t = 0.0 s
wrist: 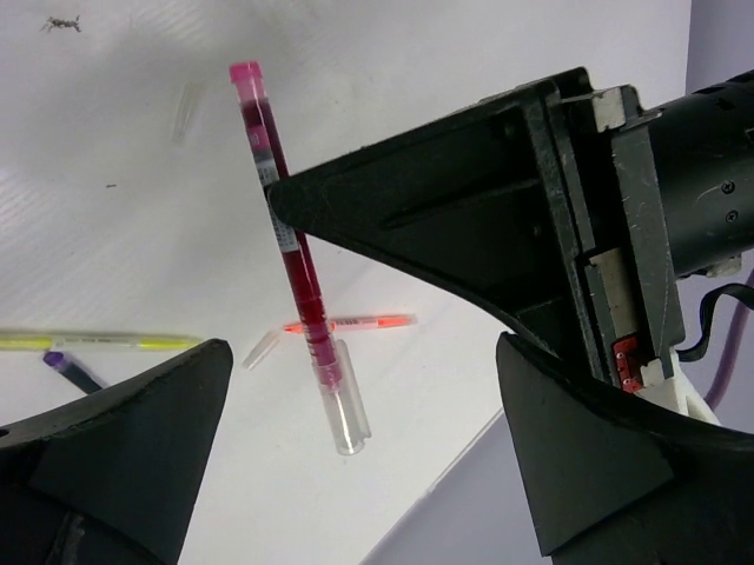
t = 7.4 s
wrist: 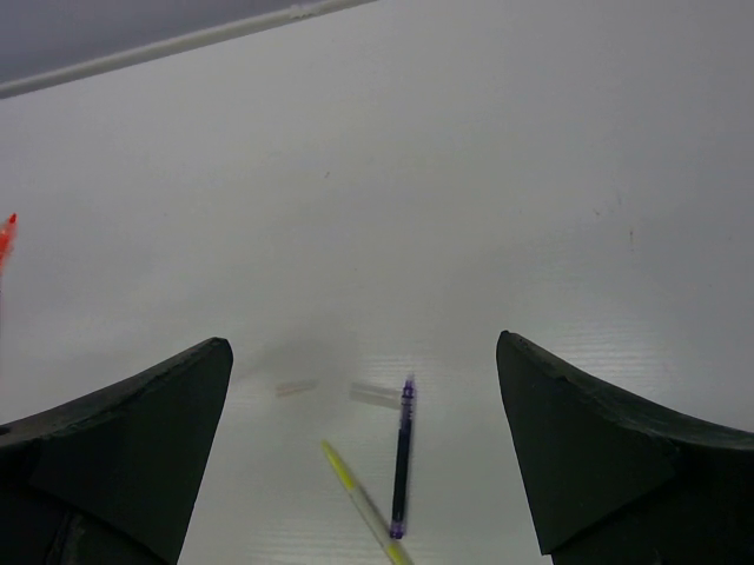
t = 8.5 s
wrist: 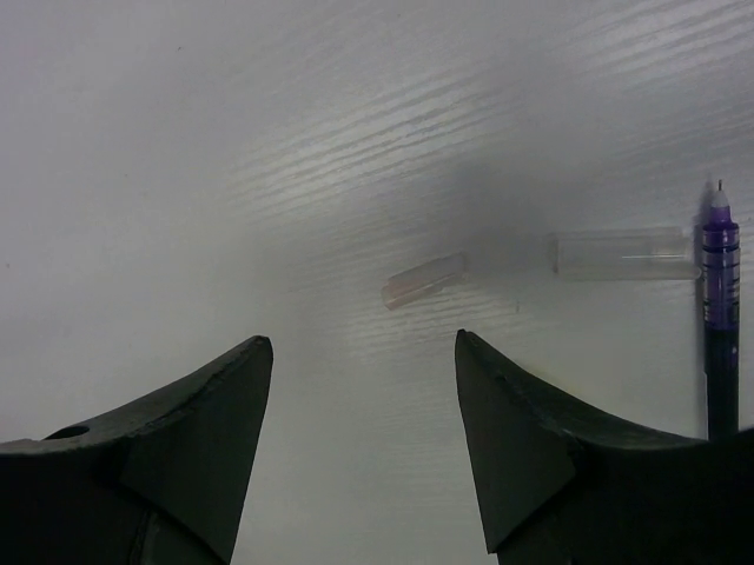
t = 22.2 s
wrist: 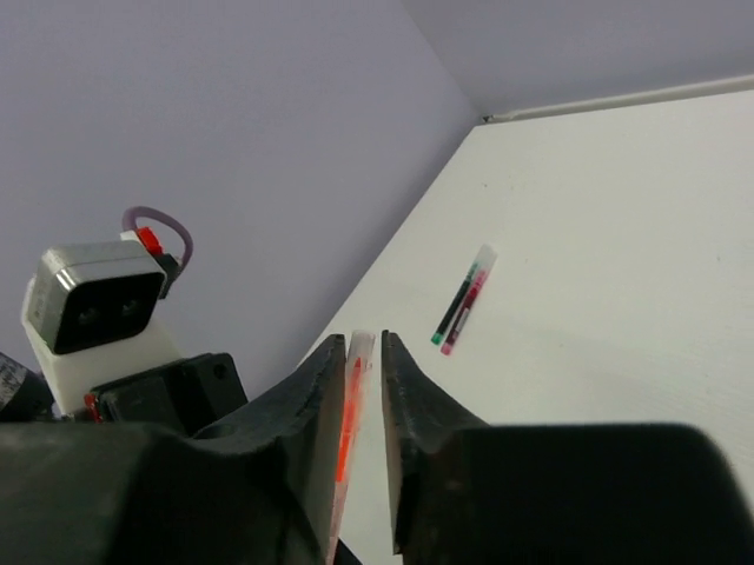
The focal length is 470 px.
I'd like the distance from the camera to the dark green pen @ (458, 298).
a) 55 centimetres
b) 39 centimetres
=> a)
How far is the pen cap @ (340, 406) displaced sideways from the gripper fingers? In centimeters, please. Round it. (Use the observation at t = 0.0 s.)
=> 1 centimetre left
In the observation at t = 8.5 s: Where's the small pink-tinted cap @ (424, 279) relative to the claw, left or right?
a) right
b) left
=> a)
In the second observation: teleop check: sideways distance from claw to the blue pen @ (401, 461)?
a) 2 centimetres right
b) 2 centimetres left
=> a)
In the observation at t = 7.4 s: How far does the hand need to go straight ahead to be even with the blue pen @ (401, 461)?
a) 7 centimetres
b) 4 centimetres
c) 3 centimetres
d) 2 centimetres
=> b)
